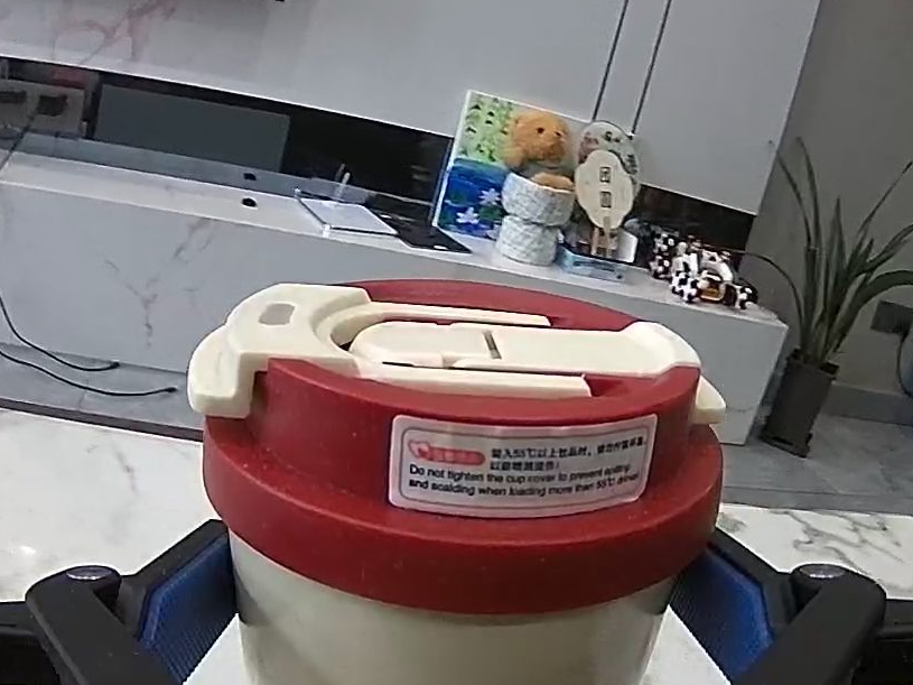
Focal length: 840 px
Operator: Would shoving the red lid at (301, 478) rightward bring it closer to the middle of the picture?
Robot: yes
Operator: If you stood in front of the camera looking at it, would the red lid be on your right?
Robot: yes
